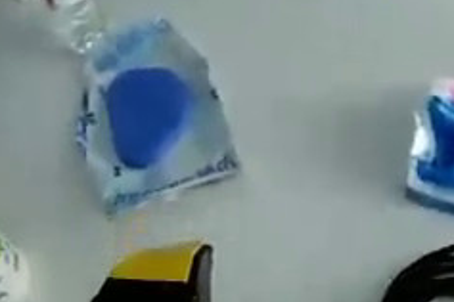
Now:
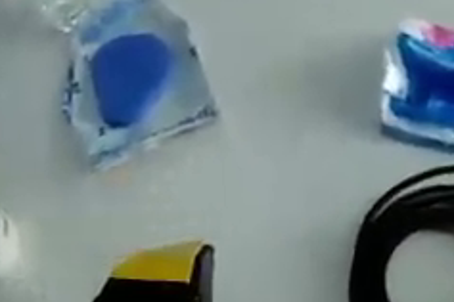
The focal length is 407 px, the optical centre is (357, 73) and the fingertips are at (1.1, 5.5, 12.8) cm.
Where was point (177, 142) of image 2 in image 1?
[198, 194]
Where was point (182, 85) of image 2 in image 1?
[202, 128]
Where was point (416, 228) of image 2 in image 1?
[436, 295]
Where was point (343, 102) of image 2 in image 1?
[369, 162]
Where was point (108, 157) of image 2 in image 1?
[124, 203]
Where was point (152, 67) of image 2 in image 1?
[170, 106]
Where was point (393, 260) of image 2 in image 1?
out of view
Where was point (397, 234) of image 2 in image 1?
[418, 299]
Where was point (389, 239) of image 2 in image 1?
out of view
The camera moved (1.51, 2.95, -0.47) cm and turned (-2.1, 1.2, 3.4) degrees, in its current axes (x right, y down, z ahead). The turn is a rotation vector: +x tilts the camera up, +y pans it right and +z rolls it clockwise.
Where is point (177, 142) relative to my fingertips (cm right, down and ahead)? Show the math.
Same point in image 1: (198, 194)
Lens distortion: too large to triangulate
Depth ≈ 26.4 cm
Right of the camera ≈ -12.7 cm
Down from the camera ≈ 4.9 cm
Offset = (right, down, depth) - fingertips = (-12.7, 4.9, 26.4) - (1.1, 5.5, 12.8) = (-13.8, -0.6, 13.6) cm
Between the fingers? no
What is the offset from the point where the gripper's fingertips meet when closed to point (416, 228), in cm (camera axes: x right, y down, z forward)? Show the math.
Same point in image 1: (436, 295)
Lens distortion: too large to triangulate
Depth ≈ 20.9 cm
Right of the camera ≈ 3.2 cm
Down from the camera ≈ 8.5 cm
Offset = (right, down, depth) - fingertips = (3.2, 8.5, 20.9) - (1.1, 5.5, 12.8) = (2.1, 3.0, 8.1) cm
Between the fingers? no
